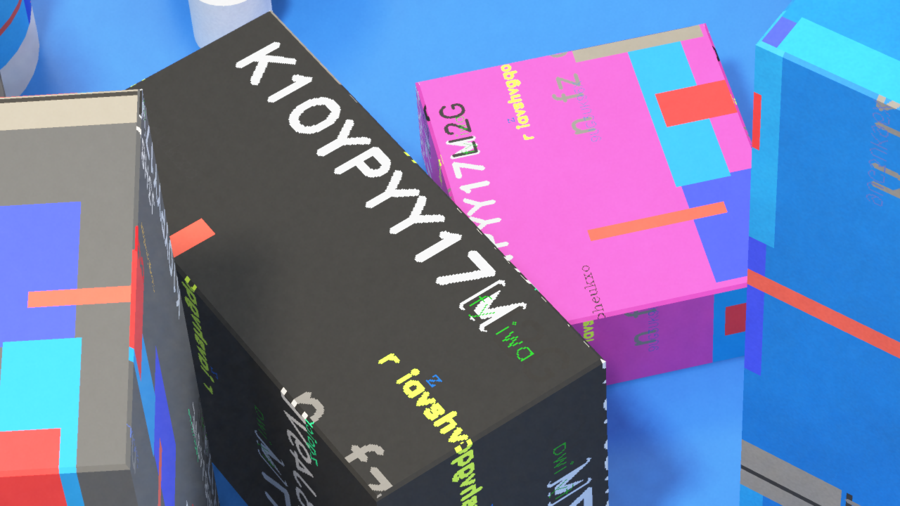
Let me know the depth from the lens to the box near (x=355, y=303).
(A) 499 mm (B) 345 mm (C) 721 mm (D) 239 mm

(C)

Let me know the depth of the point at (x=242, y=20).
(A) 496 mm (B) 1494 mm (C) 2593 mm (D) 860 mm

(D)

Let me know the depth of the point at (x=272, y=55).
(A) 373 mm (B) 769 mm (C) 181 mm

(B)

